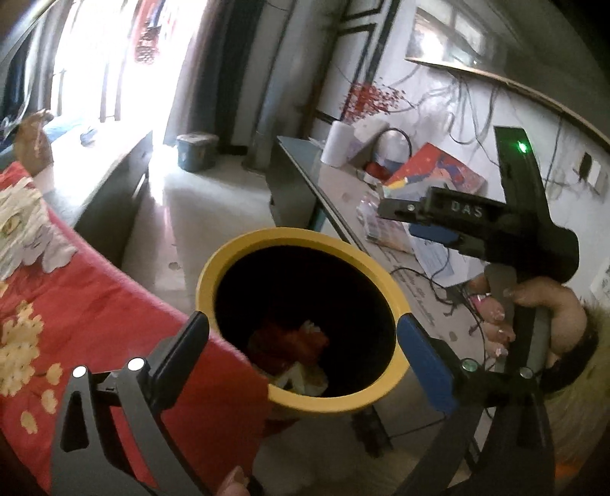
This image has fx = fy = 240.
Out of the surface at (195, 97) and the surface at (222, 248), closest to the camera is the surface at (222, 248).
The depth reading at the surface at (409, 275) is 49.0 cm.
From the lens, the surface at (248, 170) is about 174.0 cm away.
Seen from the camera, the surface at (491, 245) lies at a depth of 13.1 cm.
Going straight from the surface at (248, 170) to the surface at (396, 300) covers 169.5 cm.
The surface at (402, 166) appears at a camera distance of 80.2 cm.
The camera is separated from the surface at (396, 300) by 30.2 cm.
